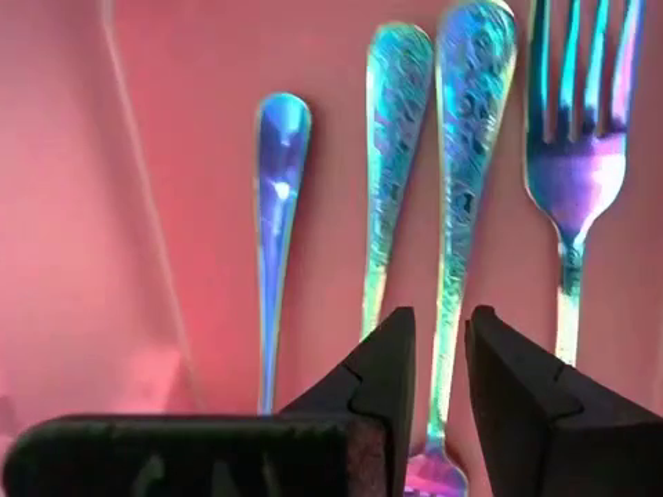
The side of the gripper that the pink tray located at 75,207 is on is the left.
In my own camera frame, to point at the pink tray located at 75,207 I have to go up.
